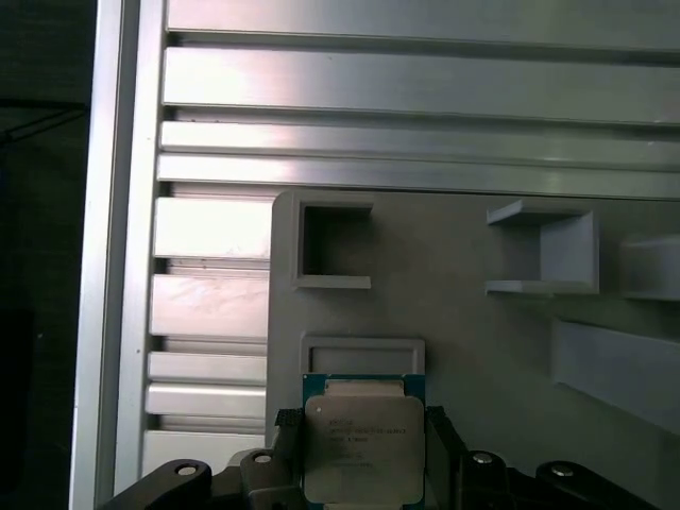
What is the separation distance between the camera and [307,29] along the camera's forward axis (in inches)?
8.70

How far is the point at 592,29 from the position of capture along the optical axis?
8.73 inches

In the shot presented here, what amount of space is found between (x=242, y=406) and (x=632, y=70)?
0.883 feet

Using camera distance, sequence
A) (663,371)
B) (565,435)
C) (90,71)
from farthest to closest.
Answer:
(90,71) > (565,435) > (663,371)

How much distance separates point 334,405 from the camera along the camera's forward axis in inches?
5.86

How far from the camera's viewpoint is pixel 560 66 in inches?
8.69

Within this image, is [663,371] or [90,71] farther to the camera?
[90,71]

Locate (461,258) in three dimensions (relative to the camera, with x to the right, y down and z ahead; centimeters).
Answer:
(6.2, 0.0, 21.0)

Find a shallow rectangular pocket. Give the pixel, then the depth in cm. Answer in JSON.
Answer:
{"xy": [362, 355], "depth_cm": 19.7}

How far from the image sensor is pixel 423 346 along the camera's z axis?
7.74 inches

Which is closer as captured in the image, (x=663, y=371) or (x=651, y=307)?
(x=663, y=371)

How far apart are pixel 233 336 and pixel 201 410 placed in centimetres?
4.1

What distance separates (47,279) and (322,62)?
1.132 m

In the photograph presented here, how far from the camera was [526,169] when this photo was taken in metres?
0.219

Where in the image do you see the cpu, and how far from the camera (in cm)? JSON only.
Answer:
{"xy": [364, 452], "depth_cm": 14.8}

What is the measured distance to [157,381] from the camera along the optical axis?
0.712 feet

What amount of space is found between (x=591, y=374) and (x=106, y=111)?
0.266 metres

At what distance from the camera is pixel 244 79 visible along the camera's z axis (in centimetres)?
22.0

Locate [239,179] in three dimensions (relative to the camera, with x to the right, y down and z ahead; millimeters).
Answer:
(-51, -42, 219)
